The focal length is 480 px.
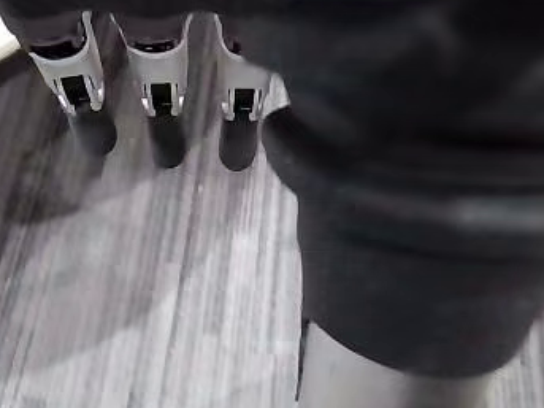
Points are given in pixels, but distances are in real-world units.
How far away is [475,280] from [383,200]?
17 mm

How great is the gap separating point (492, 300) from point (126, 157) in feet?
2.25

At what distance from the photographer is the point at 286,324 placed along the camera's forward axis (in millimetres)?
586

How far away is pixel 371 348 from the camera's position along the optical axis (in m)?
0.07

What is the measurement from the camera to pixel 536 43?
0.05 metres

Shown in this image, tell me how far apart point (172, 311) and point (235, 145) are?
0.45 m

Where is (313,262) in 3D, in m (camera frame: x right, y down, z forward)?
(0.006, 0.009, 0.076)

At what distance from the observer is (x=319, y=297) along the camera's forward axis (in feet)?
0.26

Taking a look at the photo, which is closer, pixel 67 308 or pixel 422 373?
pixel 422 373

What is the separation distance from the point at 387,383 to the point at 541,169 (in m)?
0.04

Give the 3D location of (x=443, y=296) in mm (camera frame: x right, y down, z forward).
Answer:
(23, 13, 68)

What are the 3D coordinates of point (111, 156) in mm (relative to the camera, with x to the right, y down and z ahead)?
(-237, -70, 703)

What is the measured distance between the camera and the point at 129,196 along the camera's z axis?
2.204ft

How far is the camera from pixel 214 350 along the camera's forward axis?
56.7 centimetres

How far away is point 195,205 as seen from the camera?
66.7cm

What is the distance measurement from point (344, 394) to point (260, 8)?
6.3cm

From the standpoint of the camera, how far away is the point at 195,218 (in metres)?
0.66

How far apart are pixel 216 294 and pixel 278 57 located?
558 millimetres

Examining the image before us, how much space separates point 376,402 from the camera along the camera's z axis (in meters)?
0.08

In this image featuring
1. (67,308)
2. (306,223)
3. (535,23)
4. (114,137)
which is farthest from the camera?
(67,308)

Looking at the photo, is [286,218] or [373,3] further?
[286,218]

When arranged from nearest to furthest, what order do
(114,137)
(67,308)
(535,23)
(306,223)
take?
(535,23), (306,223), (114,137), (67,308)

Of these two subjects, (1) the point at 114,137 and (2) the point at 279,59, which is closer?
(2) the point at 279,59
